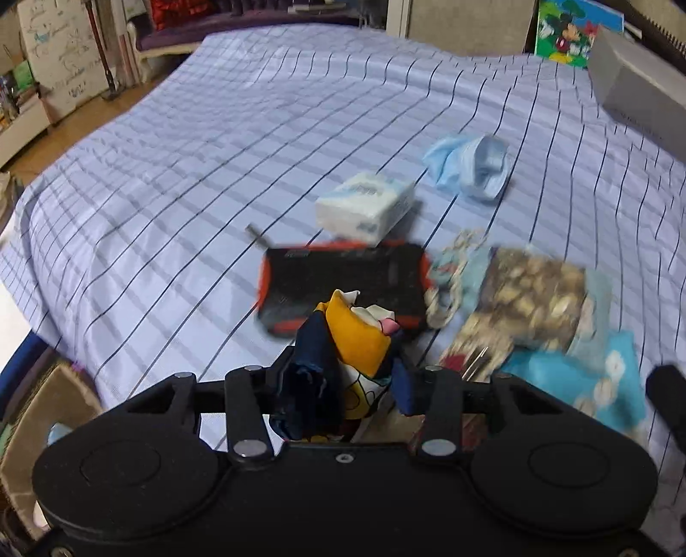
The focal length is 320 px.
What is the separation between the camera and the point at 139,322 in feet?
0.74

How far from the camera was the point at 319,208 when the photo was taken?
22.8 centimetres

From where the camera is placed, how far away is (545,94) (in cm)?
38.4

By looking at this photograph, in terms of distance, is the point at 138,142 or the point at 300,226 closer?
the point at 300,226

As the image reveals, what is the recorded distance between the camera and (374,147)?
0.34 m

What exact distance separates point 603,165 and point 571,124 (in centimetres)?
7.2

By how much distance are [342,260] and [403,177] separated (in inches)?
5.28

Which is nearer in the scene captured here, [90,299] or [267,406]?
[267,406]

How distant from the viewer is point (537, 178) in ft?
1.03

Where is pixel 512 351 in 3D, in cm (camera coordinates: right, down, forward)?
(9.7, 4.2, 16.6)

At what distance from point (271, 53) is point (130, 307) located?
612 mm

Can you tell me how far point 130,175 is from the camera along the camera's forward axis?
0.35 m

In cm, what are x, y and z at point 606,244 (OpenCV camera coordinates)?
(28.8, -3.9, 26.8)

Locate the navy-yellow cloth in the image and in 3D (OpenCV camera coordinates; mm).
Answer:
[343, 342], at (-1, 25, 126)

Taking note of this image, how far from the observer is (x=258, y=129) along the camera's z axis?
0.38 metres

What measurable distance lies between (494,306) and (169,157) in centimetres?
41.6

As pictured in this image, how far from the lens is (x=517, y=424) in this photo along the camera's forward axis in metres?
0.06

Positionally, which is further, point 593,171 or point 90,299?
point 593,171
